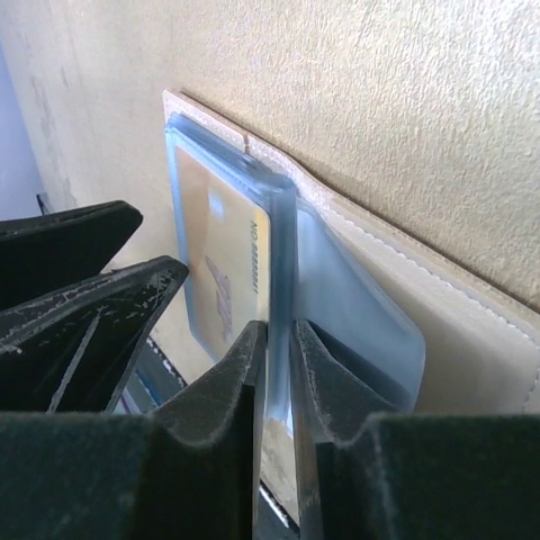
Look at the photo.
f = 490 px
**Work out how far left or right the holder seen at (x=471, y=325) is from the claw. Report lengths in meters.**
Right: 0.038 m.

